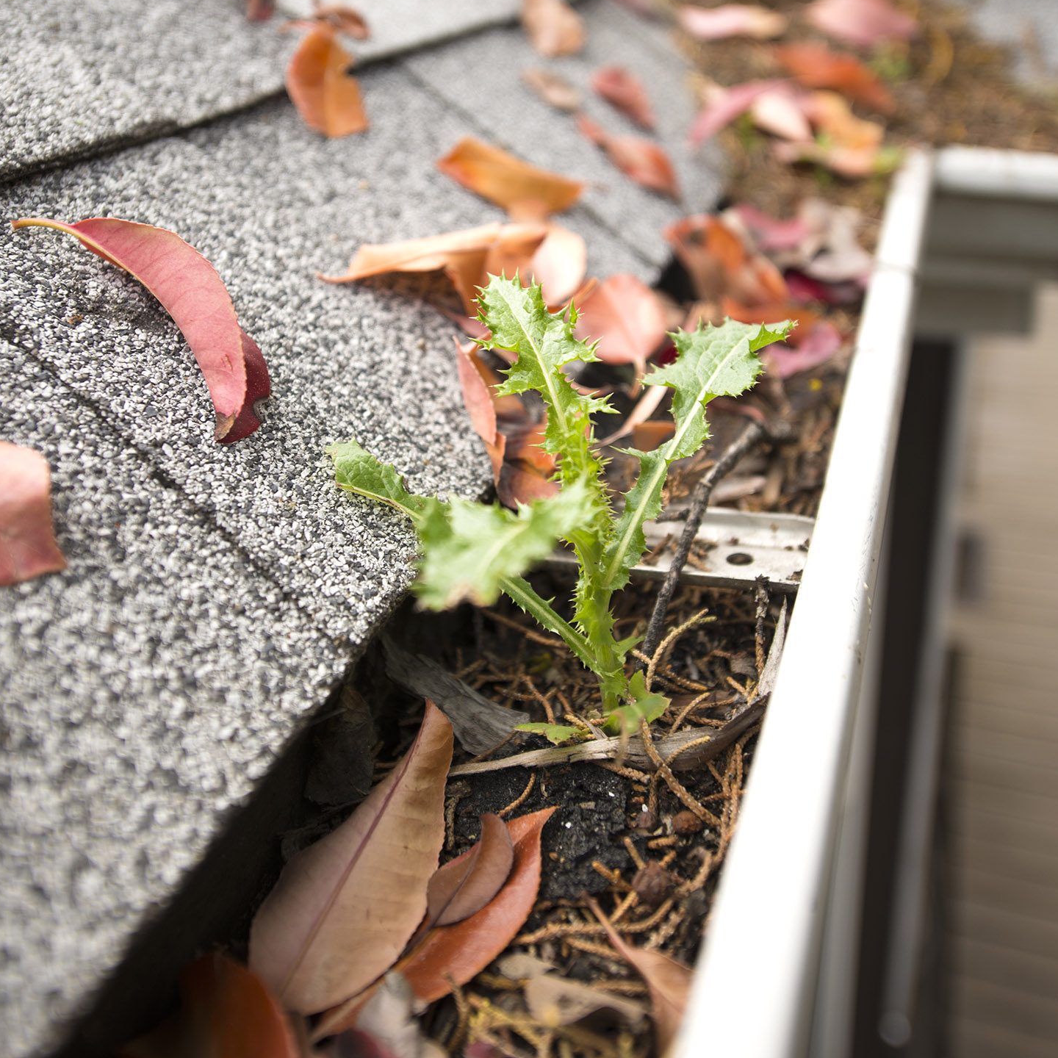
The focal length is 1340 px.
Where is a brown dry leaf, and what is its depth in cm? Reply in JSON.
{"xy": [358, 885], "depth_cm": 26.9}
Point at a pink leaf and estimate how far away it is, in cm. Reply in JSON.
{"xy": [186, 310], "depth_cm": 29.4}
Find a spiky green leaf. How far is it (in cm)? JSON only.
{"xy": [692, 397], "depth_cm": 30.6}
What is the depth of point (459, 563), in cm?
24.4
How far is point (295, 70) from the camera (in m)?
0.37
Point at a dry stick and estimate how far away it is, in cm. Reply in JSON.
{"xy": [698, 519], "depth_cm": 31.9}
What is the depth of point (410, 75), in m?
0.41
